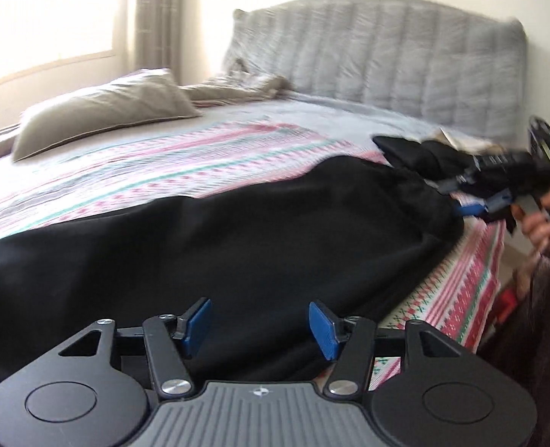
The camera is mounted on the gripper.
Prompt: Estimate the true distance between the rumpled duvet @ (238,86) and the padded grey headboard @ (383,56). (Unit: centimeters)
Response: 66.2

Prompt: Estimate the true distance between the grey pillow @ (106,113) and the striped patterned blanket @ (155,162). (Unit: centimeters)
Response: 41.9

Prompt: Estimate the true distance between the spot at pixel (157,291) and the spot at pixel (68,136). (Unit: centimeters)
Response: 74.3

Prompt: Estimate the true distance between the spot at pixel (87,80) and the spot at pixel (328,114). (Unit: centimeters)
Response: 198.6

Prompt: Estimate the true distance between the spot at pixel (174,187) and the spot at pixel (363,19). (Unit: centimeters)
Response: 111.8

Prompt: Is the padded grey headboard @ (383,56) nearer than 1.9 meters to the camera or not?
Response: yes

